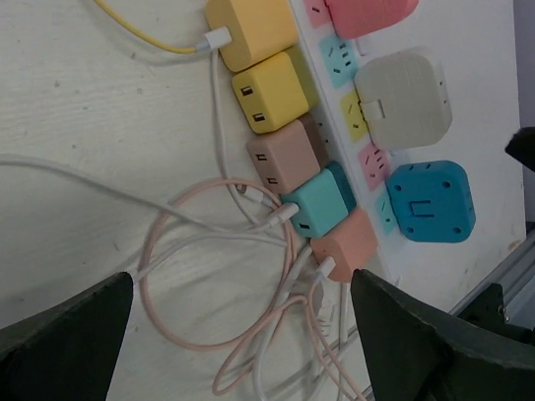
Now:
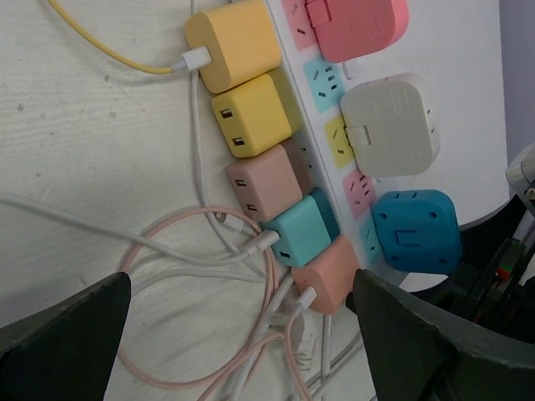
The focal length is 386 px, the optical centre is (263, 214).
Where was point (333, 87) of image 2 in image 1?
[347, 63]
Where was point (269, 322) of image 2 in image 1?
[289, 290]
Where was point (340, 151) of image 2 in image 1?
[355, 125]
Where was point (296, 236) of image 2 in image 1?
[314, 208]
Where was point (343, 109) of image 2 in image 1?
[357, 85]
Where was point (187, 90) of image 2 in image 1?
[208, 68]
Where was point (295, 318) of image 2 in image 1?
[315, 285]
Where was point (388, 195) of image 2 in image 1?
[402, 168]
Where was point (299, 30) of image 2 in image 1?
[313, 8]
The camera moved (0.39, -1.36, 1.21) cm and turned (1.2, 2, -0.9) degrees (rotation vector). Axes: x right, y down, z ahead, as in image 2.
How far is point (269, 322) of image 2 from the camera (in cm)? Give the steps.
Same point in image 1: (289, 290)
Lens distortion: small
Corrected for the turn = (289, 290) rotated by (-1.2, -2, 0.9) degrees = (274, 299)
Shift in y = 299 - 322 = -23 px
Pixels from centre = 299 - 214 = 85 px
Depth = (focal length * move down - pixels from centre * move ahead) / shift = (386 * (-1.36) - 85 * 1.21) / (-23) = (-524.96 - 102.85) / (-23) = -627.81 / (-23) = 27.3 cm
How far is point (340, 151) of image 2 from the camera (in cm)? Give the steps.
Same point in image 1: (355, 125)
Lens distortion: small
Corrected for the turn = (355, 125) rotated by (-1.2, -2, 0.9) degrees = (342, 135)
Shift in y = 135 - 151 = -16 px
Pixels from centre = 135 - 214 = -79 px
Depth = (focal length * move down - pixels from centre * move ahead) / shift = (386 * (-1.36) - (-79) * 1.21) / (-16) = (-524.96 - (-95.59)) / (-16) = -429.37 / (-16) = 26.8 cm
